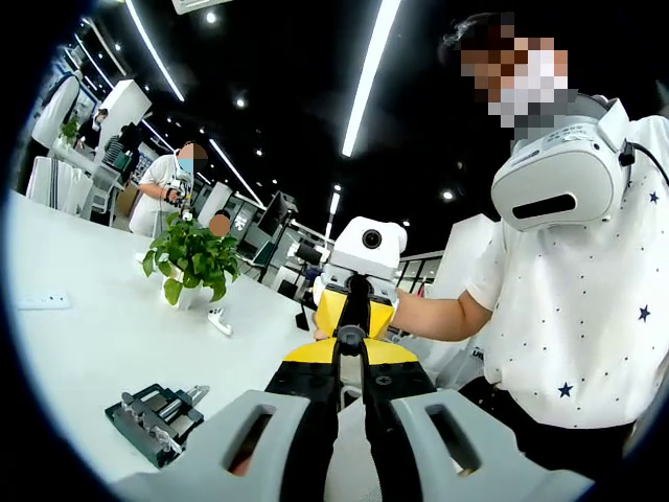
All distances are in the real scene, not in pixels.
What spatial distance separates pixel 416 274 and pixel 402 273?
2.118 ft

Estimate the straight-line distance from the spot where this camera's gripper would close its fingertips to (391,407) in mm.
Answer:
63

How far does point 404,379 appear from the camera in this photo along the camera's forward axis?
0.225 feet

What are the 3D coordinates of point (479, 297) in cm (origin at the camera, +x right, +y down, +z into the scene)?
(24.7, 9.6, 34.7)

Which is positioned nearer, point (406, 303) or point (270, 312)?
point (406, 303)

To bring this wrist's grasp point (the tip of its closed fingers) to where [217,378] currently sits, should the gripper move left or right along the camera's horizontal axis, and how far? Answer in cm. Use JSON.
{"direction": "left", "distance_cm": 29.4}

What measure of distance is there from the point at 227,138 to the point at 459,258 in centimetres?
489.3

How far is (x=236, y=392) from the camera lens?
36.1cm

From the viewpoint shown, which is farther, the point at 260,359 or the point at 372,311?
the point at 260,359

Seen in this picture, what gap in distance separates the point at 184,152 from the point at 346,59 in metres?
1.86

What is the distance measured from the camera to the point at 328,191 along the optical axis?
179.35 inches

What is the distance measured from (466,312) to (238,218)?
5.75 meters

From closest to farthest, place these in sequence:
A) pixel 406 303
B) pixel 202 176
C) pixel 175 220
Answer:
pixel 406 303 < pixel 175 220 < pixel 202 176

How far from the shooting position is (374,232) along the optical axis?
251 mm

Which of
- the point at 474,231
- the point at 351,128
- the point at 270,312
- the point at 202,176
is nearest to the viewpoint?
the point at 270,312

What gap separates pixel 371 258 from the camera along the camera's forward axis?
0.25 m

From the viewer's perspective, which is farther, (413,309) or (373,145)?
(373,145)

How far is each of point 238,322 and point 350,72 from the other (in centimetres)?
254.6

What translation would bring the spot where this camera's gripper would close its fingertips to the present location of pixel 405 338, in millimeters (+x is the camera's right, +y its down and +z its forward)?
(408, 583, 1280)

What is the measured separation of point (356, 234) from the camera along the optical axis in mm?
251

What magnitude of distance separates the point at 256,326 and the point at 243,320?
0.203 ft

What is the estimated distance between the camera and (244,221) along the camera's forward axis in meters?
5.21

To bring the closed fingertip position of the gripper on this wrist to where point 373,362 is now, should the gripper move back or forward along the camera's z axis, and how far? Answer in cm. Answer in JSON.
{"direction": "back", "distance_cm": 3.2}

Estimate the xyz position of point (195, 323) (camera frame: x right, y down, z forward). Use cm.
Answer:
(-46.7, 24.3, 54.1)

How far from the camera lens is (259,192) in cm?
553.5

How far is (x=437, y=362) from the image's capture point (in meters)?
1.84

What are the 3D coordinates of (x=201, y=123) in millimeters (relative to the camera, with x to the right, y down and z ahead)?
(-3152, -2656, 3503)
